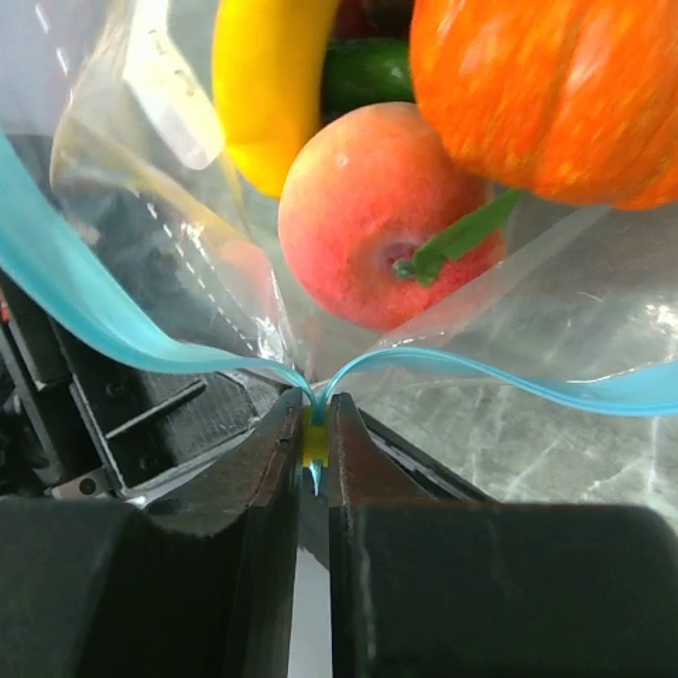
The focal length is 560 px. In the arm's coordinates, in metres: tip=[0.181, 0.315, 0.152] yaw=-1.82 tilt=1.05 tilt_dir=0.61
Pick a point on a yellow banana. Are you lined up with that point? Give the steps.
Yellow banana: at (267, 41)
Where the gripper would land, going straight down: (594, 326)
Offset right in the picture ≈ -0.035 m
Offset up in the picture ≈ 0.096 m
Picture right, in the arm's axes = (cos(yaw), sin(yaw)) = (cos(-1.82), sin(-1.82)) = (-0.247, -0.969)
Picture up, in the arm's axes = (-sin(yaw), cos(yaw)) = (0.969, -0.247)
Move = offset right × picture right + offset up × picture up = -0.035 × (-0.247, -0.969) + 0.096 × (0.969, -0.247) = (0.102, 0.010) m
New position = tip + move = (0.181, 0.315) + (0.102, 0.010) = (0.283, 0.325) m
Length of the move = √(0.102² + 0.010²) = 0.102 m
Lined up (within 0.02 m)? 0.102 ≥ 0.02, so no
